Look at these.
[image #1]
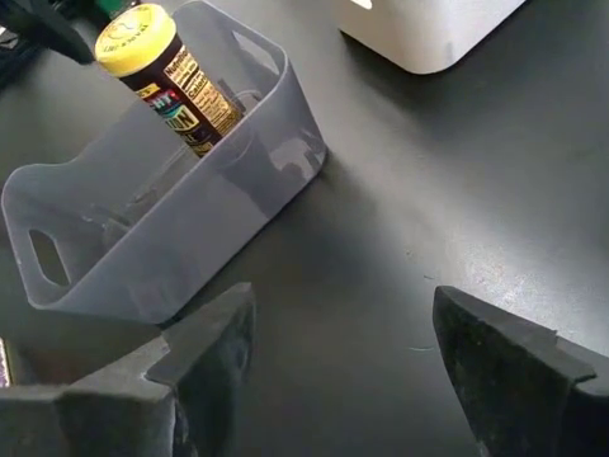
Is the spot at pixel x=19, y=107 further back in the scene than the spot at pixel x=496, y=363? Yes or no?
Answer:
yes
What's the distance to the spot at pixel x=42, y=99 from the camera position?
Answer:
~20.0 inches
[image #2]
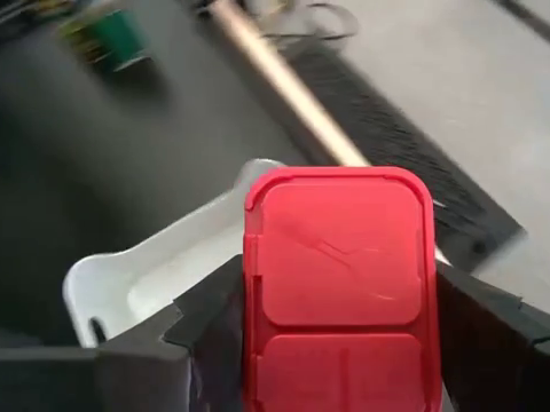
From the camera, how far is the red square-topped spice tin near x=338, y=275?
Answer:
~3.4 inches
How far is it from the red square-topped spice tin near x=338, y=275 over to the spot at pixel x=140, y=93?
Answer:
~17.9 inches
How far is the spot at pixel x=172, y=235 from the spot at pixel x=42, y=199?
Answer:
~7.5 inches
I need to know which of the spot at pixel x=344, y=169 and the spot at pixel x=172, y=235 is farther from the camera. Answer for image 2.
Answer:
the spot at pixel x=172, y=235
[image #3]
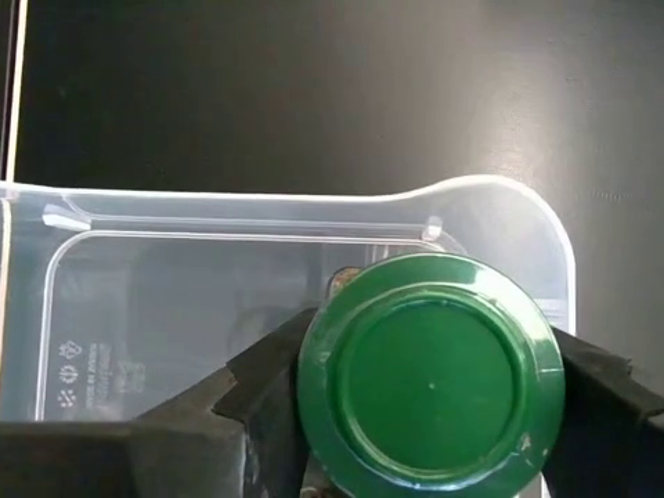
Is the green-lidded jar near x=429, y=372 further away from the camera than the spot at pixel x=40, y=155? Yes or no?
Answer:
no
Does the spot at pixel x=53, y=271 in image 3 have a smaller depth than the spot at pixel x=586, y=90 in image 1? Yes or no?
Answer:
yes
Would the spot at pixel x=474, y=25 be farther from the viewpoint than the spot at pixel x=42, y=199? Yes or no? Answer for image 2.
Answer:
yes
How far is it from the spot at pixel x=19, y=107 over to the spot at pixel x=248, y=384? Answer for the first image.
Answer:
~19.8 inches
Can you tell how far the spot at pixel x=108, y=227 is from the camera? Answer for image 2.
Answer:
~15.9 inches
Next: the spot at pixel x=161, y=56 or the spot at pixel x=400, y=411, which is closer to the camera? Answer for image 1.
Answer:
the spot at pixel x=400, y=411
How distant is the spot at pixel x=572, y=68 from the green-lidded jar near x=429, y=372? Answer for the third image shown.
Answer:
~6.6 inches
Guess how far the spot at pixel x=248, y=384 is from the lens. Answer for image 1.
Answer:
~9.5 inches
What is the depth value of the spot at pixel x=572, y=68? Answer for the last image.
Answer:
~7.0 inches
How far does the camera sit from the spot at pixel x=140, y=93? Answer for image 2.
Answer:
~18.6 inches
